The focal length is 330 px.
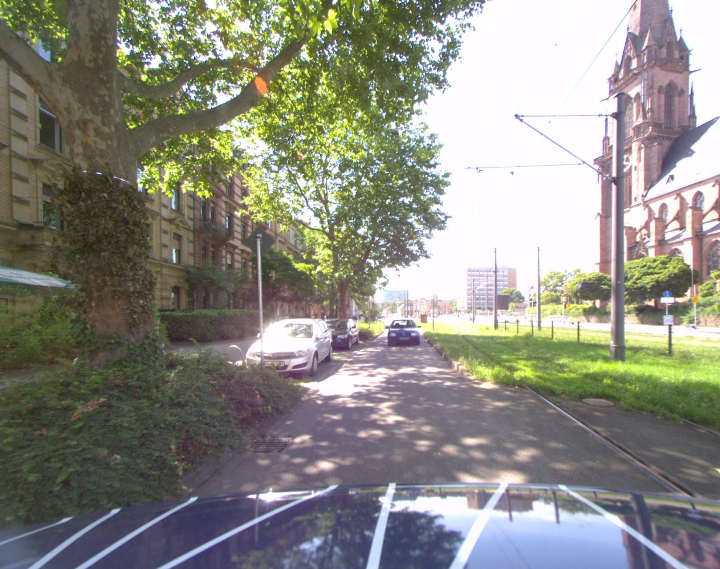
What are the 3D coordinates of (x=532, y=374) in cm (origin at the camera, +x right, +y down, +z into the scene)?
(436, 227, 775)

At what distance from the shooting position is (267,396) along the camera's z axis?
207 inches

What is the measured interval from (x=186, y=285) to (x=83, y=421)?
81.4ft

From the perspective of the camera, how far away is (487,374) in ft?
27.5

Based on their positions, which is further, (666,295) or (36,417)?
(666,295)

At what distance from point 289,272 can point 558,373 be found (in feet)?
70.9

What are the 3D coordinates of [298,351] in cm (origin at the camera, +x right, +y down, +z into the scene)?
(-153, 172, 850)

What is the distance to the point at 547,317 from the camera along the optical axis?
6120 centimetres

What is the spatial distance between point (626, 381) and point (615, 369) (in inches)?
60.4

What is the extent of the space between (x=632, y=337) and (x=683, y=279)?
21.3 m

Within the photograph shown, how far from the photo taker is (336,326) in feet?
55.2

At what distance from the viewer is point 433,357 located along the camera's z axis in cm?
1237

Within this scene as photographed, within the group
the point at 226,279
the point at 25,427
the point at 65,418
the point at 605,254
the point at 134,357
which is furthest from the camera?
the point at 605,254

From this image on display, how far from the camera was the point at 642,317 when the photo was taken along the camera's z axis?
36557 mm

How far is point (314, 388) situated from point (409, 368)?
363 centimetres

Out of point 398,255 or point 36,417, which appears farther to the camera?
point 398,255

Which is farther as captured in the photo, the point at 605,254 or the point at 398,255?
the point at 605,254

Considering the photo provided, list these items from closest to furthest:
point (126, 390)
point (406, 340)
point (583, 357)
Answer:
point (126, 390)
point (583, 357)
point (406, 340)

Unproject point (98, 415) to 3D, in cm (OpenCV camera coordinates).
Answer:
(-256, 130, 343)

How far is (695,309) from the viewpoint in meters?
30.0

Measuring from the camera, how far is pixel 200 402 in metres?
4.05

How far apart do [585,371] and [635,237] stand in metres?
60.3

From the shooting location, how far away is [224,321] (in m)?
18.6
